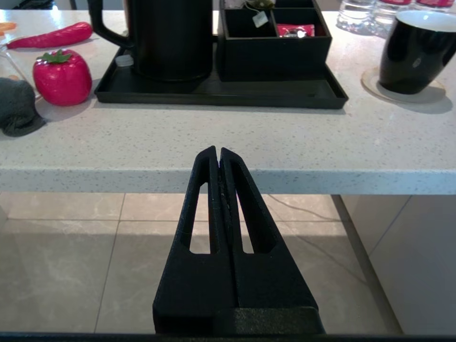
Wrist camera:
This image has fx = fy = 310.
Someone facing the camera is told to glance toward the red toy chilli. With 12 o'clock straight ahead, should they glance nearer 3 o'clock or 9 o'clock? 3 o'clock
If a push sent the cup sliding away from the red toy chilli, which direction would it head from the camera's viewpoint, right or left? right
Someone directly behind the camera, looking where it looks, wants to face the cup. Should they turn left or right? right
